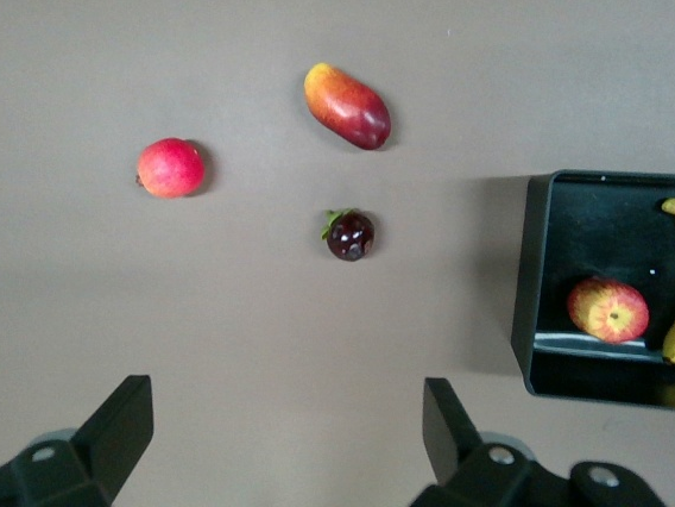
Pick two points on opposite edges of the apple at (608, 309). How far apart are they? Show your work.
Physical size: about 6.5 cm
Edges: (595, 337), (621, 284)
Size in pixels = sqrt((621 - 595)^2 + (337 - 284)^2) = 59 px
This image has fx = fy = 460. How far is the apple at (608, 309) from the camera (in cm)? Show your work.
Depth = focal length * physical size / size in pixels = 460 * 6.5 / 59 = 50.7 cm
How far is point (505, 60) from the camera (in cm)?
53.6
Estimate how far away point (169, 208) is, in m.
0.629
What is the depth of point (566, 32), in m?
0.522
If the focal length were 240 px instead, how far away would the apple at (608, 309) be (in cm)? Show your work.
Depth = focal length * physical size / size in pixels = 240 * 6.5 / 59 = 26.4 cm
